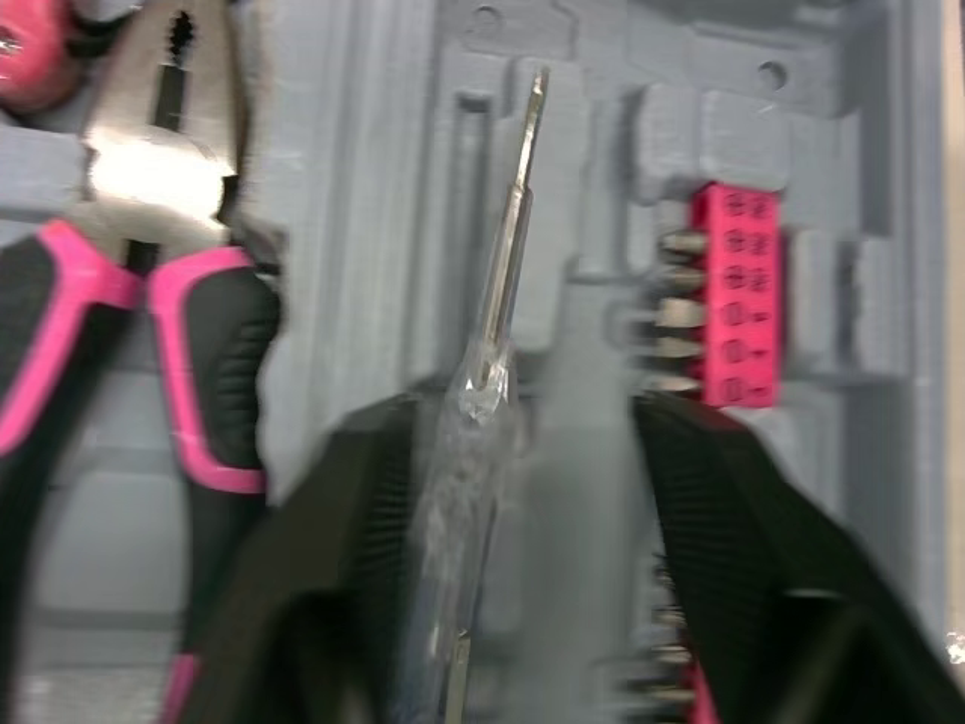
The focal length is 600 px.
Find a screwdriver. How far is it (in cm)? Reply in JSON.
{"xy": [474, 441], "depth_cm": 9.4}
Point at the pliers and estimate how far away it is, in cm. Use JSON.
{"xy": [162, 131], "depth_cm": 11.3}
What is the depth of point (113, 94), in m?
0.114
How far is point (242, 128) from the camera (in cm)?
11.7
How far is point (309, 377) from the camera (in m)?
0.111
